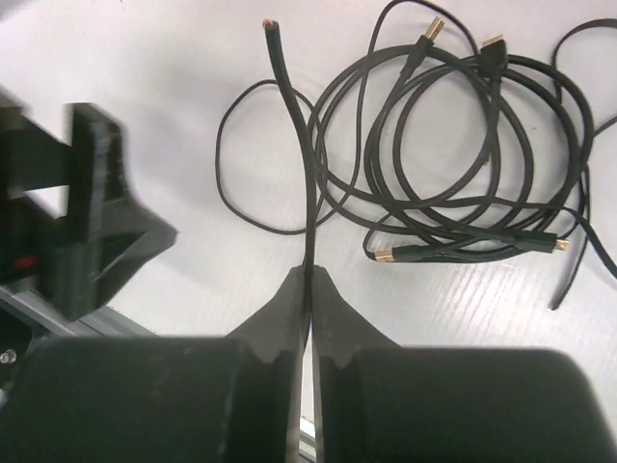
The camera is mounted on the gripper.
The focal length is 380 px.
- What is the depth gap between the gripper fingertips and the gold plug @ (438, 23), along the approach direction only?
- 7.6 in
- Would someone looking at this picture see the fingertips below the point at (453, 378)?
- no
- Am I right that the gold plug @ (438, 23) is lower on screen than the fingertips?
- no
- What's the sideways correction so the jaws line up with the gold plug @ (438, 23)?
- right by 3.4 in
